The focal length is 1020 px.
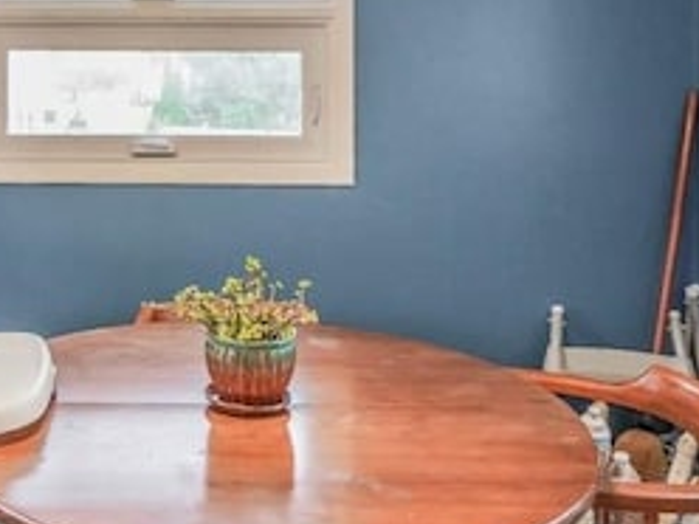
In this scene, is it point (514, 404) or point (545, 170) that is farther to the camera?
point (545, 170)

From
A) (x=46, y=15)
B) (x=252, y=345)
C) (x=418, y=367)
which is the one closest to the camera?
(x=252, y=345)

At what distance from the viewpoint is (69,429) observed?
5.82 feet

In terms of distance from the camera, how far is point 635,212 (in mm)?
3154

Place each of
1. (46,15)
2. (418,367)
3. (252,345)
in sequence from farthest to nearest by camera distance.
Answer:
(46,15), (418,367), (252,345)

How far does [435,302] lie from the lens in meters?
3.11

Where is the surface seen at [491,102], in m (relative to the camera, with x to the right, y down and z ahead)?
(0.41, -0.47, 3.05)

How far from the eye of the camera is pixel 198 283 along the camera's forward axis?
301cm

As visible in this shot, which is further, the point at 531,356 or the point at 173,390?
the point at 531,356

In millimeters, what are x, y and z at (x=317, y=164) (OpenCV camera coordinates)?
(-100, -287, 3003)

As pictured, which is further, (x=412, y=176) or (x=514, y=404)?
(x=412, y=176)

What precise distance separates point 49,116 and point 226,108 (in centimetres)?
53

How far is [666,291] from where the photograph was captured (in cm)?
311

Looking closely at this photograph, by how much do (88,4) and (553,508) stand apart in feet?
6.47

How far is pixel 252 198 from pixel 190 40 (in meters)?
0.50

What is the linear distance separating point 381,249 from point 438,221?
0.61 feet

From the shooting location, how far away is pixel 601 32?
3.07m

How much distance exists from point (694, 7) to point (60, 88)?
6.13 feet

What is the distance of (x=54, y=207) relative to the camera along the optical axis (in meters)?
2.91

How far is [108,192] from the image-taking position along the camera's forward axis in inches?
116

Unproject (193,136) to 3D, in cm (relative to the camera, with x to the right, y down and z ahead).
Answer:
(-46, -37, 297)

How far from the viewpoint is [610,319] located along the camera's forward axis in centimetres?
318

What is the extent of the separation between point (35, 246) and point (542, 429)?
1645 mm
